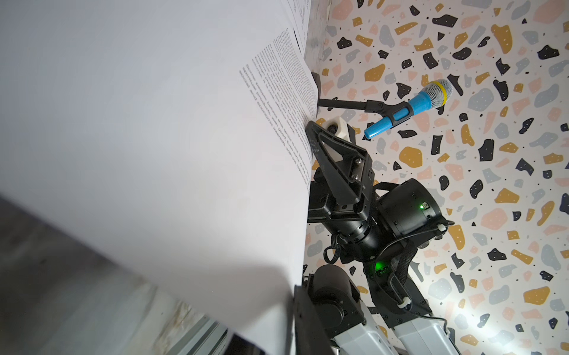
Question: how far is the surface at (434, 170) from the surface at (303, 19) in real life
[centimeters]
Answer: Just about 52.0 centimeters.

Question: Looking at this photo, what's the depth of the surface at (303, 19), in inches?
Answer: About 11.5 inches from the camera.

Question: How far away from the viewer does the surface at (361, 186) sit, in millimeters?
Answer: Maybe 189 millimeters.

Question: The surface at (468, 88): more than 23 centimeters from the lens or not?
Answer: Yes.

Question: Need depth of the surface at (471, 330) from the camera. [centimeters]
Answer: 55.2 centimeters, roughly.

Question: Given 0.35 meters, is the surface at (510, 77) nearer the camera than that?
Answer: No.

